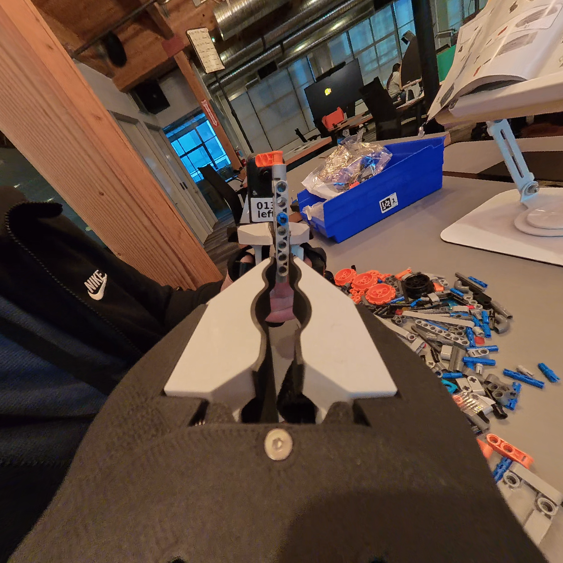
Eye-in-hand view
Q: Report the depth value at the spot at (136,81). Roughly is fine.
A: It's 4.18 m away.
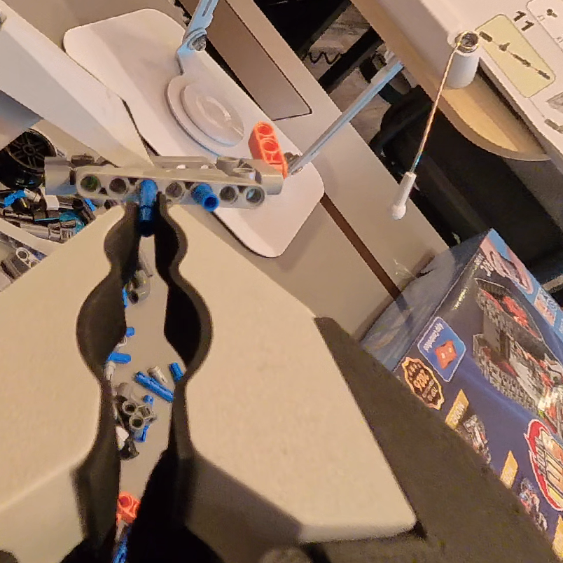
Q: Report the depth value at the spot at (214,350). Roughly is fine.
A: It's 0.09 m away.
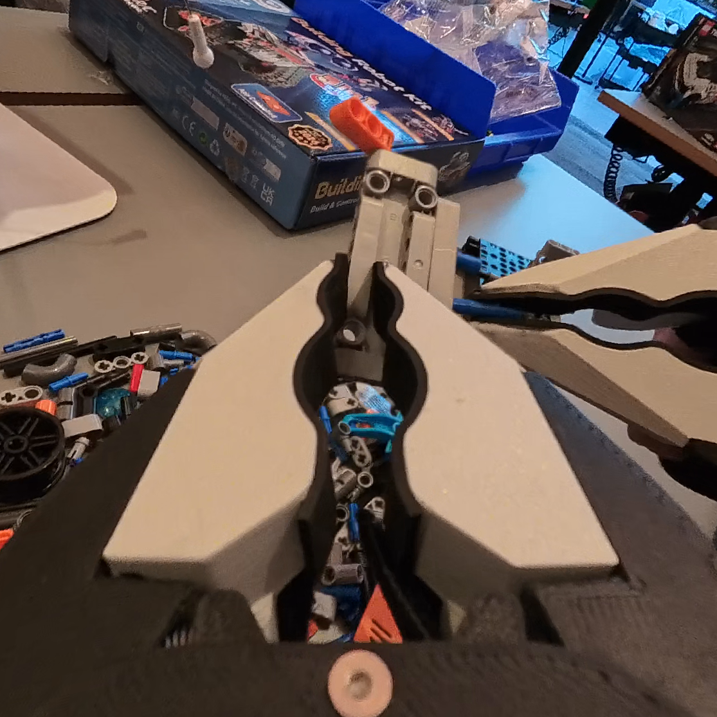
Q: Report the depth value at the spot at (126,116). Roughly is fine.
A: It's 0.40 m away.
